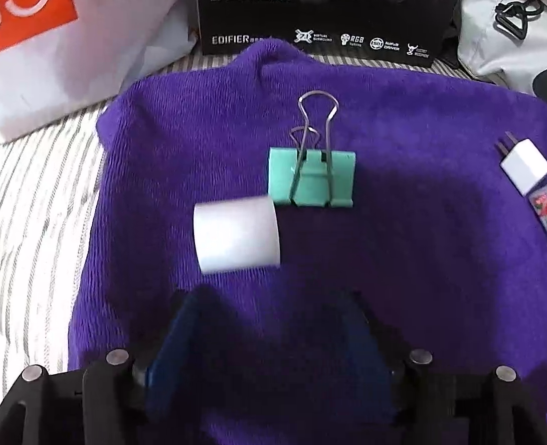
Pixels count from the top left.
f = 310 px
**Question:** Between the spot at (x=81, y=292) and the spot at (x=431, y=139), which is further from where the shot was taken?
**Answer:** the spot at (x=431, y=139)

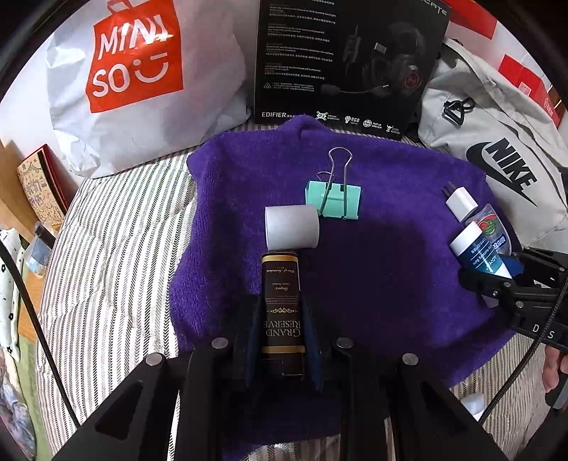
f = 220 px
**Question:** Between the spot at (x=298, y=293) and the spot at (x=372, y=273), which is further from where the shot was taken?
**Answer:** the spot at (x=372, y=273)

